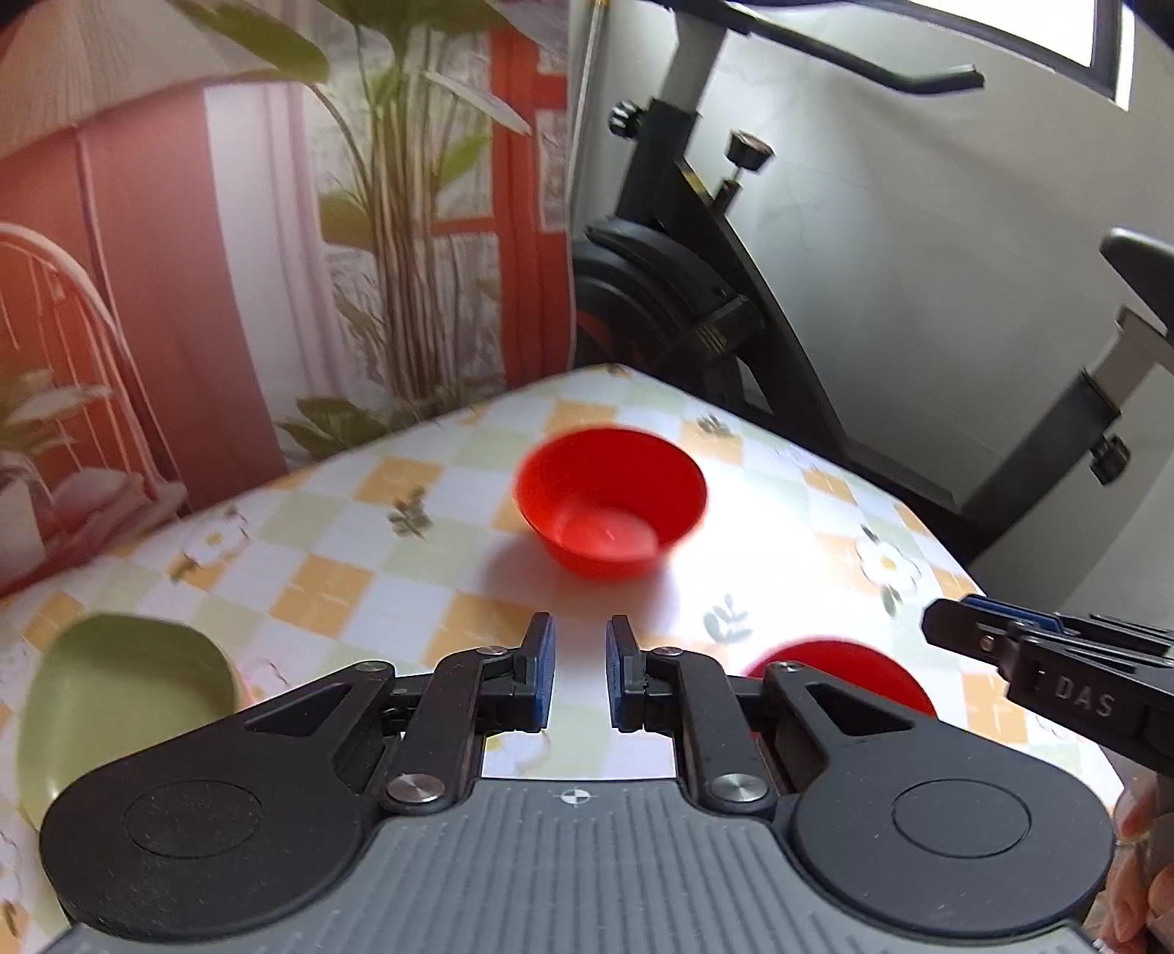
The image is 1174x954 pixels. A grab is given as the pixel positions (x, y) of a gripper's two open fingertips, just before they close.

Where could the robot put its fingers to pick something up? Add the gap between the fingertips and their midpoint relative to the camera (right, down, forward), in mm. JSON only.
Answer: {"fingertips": [[498, 544], [580, 546]], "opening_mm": 51, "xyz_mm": [-22, 31, 340]}

